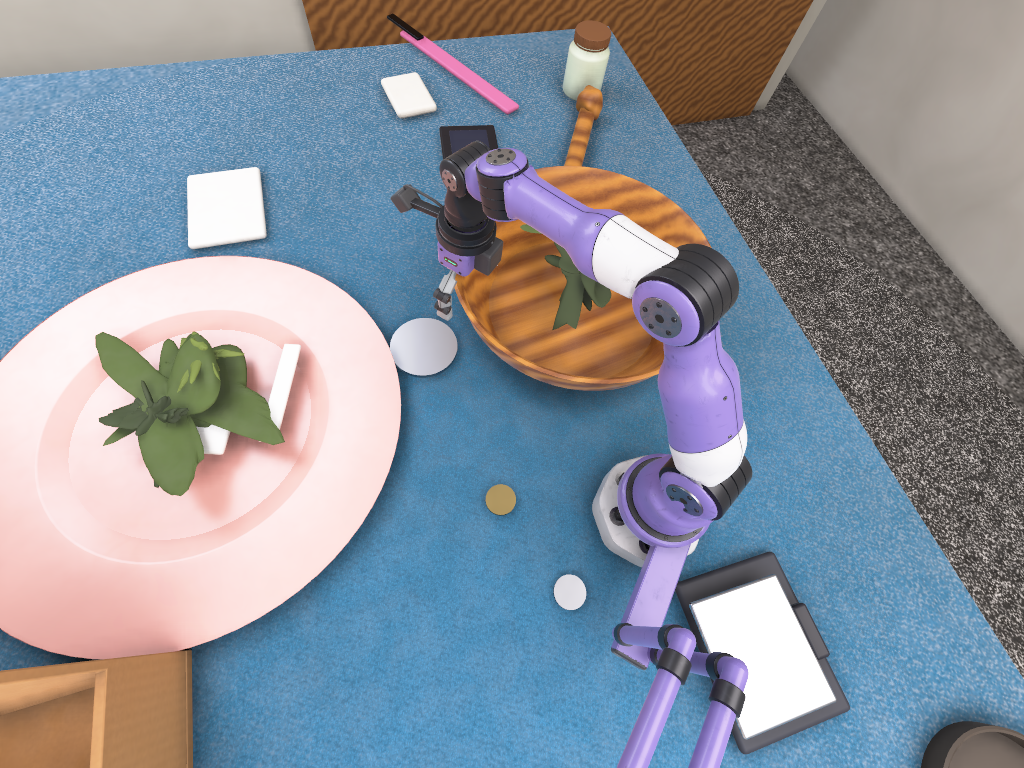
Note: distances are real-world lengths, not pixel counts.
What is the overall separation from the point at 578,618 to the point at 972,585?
61.24 inches

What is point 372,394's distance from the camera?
73.0cm

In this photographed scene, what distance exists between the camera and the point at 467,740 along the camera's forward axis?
1.864ft

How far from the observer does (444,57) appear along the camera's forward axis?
113.1 cm

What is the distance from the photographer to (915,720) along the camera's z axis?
0.614 metres

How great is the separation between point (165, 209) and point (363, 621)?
81.5 centimetres

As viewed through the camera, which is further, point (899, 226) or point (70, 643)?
point (899, 226)

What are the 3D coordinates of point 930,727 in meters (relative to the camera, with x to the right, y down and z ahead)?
(0.534, 0.439, 0.612)

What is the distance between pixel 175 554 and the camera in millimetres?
618

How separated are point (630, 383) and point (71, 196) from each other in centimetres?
105.4

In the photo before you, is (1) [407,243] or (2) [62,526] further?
(1) [407,243]

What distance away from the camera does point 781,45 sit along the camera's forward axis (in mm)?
2075

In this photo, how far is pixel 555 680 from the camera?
60.2 centimetres

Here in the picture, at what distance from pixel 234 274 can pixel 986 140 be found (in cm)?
257.1

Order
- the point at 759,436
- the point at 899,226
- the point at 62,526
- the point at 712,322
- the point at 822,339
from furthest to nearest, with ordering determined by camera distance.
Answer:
the point at 899,226, the point at 822,339, the point at 759,436, the point at 62,526, the point at 712,322

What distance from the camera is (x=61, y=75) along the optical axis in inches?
40.11

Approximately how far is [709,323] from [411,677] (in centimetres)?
54.4

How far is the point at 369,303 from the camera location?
2.713 feet

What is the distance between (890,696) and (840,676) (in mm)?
65

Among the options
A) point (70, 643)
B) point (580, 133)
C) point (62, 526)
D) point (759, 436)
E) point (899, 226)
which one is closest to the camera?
point (70, 643)

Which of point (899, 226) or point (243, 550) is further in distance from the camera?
point (899, 226)

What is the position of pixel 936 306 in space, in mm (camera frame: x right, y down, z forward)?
(1700, -310, 1918)

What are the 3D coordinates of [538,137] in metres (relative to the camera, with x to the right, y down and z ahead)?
(0.058, -0.541, 1.050)
